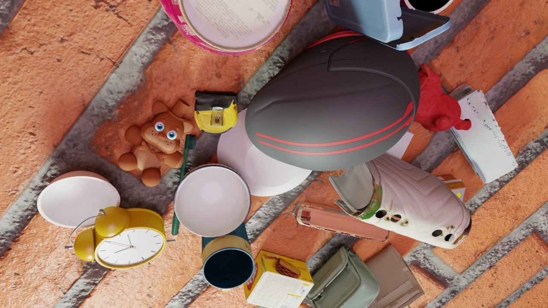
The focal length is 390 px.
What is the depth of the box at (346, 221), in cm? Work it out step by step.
Endpoints: (293, 211), (389, 232)
Real span ≈ 18.4 cm
Span in the image = sqrt((389 - 293)^2 + (232 - 211)^2) = 98 px
Distance from the camera = focal length * real span / span in the image = 390 * 18.4 / 98 = 73.2 cm
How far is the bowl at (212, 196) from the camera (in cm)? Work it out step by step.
Endpoints: (173, 200), (250, 200)
Real span ≈ 12.3 cm
Span in the image = 250 - 173 = 77 px
Distance from the camera = focal length * real span / span in the image = 390 * 12.3 / 77 = 62.3 cm
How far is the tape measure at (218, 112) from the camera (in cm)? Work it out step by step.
Endpoints: (194, 112), (237, 112)
Real span ≈ 6.6 cm
Span in the image = 237 - 194 = 43 px
Distance from the camera = focal length * real span / span in the image = 390 * 6.6 / 43 = 59.9 cm
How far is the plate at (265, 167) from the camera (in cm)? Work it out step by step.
Endpoints: (227, 130), (290, 190)
Real span ≈ 14.0 cm
Span in the image = sqrt((290 - 227)^2 + (190 - 130)^2) = 87 px
Distance from the camera = focal length * real span / span in the image = 390 * 14.0 / 87 = 62.8 cm
